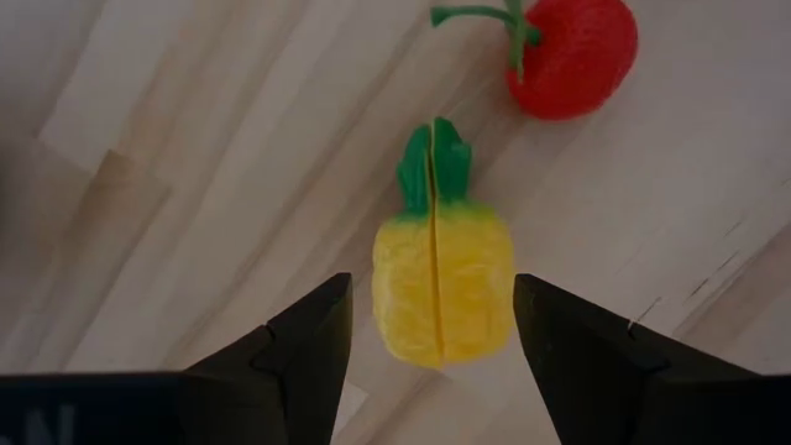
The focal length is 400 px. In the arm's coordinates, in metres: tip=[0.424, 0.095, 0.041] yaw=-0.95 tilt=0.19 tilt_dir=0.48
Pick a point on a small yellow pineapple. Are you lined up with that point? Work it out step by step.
Small yellow pineapple: at (441, 278)
Where the gripper would land: (432, 287)
Gap right in the image ≈ 0.003 m
Gap up in the image ≈ 0.002 m
Image right, in the arm's axes = (cos(yaw), sin(yaw)) = (cos(-0.95), sin(-0.95)) = (0.582, -0.813)
Image up, in the arm's axes = (-sin(yaw), cos(yaw)) = (0.813, 0.582)
Move = gap right × image right + gap up × image up = 0.003 × (0.582, -0.813) + 0.002 × (0.813, 0.582) = (0.003, -0.001) m
Goal = tip + move = (0.424, 0.095) + (0.003, -0.001) = (0.427, 0.094) m
Length of the move = √(0.003² + (-0.001)²) = 0.003 m
Lined up (within 0.02 m)? 0.003 < 0.02, so yes
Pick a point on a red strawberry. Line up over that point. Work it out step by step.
Red strawberry: at (572, 56)
Where the gripper would land: (432, 287)
Gap right in the image ≈ 0.041 m
Gap up in the image ≈ 0.066 m
Image right, in the arm's axes = (cos(yaw), sin(yaw)) = (cos(-0.95), sin(-0.95)) = (0.582, -0.813)
Image up, in the arm's axes = (-sin(yaw), cos(yaw)) = (0.813, 0.582)
Move = gap right × image right + gap up × image up = 0.041 × (0.582, -0.813) + 0.066 × (0.813, 0.582) = (0.078, 0.005) m
Goal = tip + move = (0.424, 0.095) + (0.078, 0.005) = (0.502, 0.100) m
Length of the move = √(0.078² + 0.005²) = 0.078 m
Lined up before the move (within 0.02 m)? 0.078 ≥ 0.02, so no
